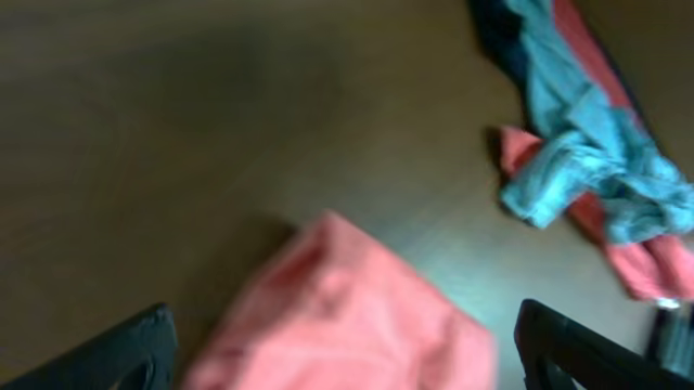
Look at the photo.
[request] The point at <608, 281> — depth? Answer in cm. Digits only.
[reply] 46.6
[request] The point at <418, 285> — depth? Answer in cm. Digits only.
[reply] 27.5
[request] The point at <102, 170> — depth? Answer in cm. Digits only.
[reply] 23.2
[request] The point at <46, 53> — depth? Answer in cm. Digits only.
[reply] 23.6
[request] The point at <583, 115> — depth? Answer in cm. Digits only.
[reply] 48.1
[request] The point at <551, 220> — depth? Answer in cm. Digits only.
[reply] 43.2
